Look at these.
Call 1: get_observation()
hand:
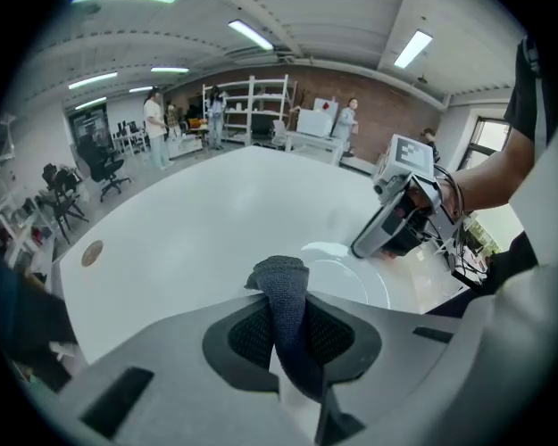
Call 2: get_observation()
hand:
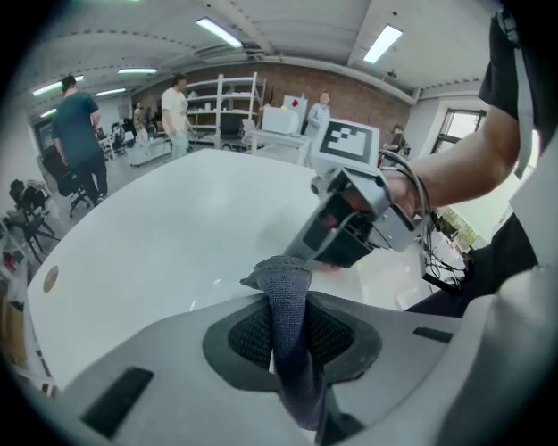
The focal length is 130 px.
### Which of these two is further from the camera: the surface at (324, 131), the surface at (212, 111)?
the surface at (212, 111)

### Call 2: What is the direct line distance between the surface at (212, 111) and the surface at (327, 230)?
17 feet

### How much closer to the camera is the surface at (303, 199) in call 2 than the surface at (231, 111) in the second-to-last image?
11 feet

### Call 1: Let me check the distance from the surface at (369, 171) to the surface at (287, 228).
13 feet

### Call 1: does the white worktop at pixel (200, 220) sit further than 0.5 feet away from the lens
yes

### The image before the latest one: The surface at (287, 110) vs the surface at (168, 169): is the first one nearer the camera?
no

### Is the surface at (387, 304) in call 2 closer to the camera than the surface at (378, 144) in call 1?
yes

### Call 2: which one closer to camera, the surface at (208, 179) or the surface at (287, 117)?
the surface at (208, 179)

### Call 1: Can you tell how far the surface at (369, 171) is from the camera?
10 feet

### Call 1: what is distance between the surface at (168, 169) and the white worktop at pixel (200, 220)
11 feet

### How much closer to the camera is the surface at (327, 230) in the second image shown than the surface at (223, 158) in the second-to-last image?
1 foot

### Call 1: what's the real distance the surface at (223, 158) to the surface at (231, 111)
17 feet

